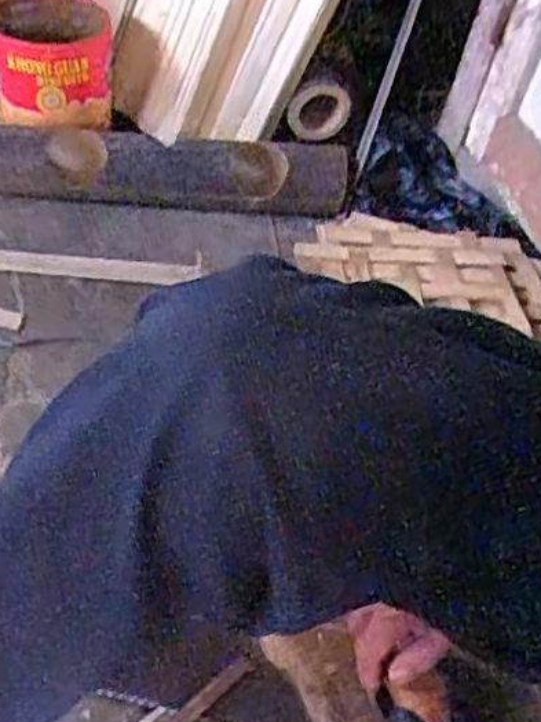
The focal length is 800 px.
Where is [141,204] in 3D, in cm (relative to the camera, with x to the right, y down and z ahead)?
(-15.3, -18.1, 94.7)

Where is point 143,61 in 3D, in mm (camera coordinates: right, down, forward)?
(-163, -375, 1042)

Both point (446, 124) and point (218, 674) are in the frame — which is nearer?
point (218, 674)

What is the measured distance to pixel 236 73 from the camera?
3.233ft

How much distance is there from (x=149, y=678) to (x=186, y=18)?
789 millimetres

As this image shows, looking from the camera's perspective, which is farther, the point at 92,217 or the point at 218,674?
the point at 92,217

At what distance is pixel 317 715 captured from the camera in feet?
1.80

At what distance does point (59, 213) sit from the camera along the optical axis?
3.058 ft

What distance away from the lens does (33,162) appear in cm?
91.8

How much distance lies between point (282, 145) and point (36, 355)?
0.41 m

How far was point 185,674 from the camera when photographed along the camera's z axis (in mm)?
562

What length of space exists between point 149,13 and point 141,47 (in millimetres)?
41

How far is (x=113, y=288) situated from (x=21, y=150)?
0.20m

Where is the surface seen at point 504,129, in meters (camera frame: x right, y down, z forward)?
(0.244, -0.242, 0.913)

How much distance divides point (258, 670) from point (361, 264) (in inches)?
18.10

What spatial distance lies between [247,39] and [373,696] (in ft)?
2.45

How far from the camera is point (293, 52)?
973 millimetres

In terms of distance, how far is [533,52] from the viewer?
870 mm

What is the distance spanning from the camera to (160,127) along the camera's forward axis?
1020 millimetres

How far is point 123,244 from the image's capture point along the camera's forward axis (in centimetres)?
92.5
